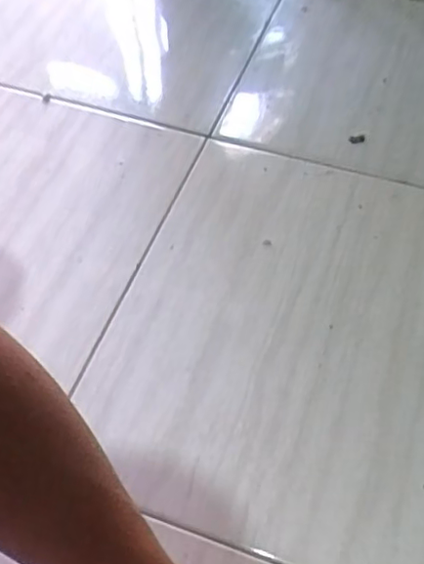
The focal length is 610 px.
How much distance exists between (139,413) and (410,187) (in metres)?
0.365

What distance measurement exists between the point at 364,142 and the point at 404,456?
14.12 inches

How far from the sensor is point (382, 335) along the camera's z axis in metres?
0.526

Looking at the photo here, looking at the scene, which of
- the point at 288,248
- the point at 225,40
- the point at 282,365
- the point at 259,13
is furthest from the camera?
the point at 225,40

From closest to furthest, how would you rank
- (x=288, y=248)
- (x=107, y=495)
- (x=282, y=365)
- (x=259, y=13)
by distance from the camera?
(x=107, y=495) → (x=282, y=365) → (x=288, y=248) → (x=259, y=13)

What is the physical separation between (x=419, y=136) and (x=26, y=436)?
0.575 meters

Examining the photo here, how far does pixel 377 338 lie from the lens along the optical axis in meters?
0.524

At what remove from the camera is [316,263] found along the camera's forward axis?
0.569 m

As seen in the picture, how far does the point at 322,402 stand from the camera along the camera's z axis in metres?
0.491

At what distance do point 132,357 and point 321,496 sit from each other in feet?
0.627

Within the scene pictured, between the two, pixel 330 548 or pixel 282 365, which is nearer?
pixel 330 548

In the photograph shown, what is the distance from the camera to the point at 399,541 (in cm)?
42.6

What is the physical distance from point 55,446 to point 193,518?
0.214m

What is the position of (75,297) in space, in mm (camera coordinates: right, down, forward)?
(-124, 14, 553)

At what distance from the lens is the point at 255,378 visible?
0.507 meters

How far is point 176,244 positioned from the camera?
1.935 feet

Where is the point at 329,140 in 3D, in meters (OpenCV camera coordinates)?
(0.127, -0.153, 0.680)

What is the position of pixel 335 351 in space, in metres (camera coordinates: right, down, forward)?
(0.105, 0.060, 0.519)

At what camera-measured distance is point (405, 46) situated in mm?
796

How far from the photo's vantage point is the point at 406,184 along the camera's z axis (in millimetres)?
643

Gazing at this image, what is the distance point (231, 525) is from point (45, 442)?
0.226m

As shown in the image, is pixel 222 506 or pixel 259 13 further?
pixel 259 13

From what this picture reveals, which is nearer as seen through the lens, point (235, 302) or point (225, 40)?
point (235, 302)
